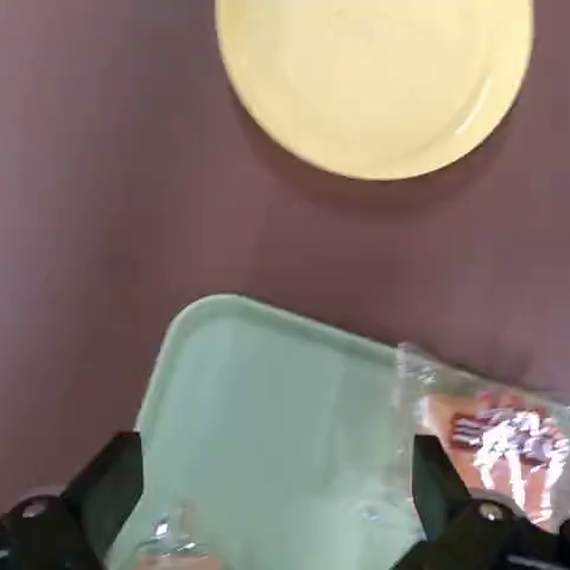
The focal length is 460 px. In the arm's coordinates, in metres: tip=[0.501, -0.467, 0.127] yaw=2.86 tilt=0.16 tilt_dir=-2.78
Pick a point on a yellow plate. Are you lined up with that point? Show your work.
Yellow plate: at (380, 89)
Going straight down, the gripper lands at: (268, 369)
Error right in the image ≈ 0.069 m
Error up in the image ≈ 0.170 m
Image right, in the arm's axes = (cos(yaw), sin(yaw)) = (cos(2.86), sin(2.86)) = (-0.961, 0.278)
Image up, in the arm's axes = (-sin(yaw), cos(yaw)) = (-0.278, -0.961)
Move = error right · image right + error up · image up = 0.069 · (-0.961, 0.278) + 0.170 · (-0.278, -0.961) = (-0.114, -0.144) m
New position = tip + move = (0.501, -0.467) + (-0.114, -0.144) = (0.387, -0.611) m
Length of the move = √((-0.114)² + (-0.144)²) = 0.184 m
Lined up (within 0.02 m)? 0.184 ≥ 0.02, so no
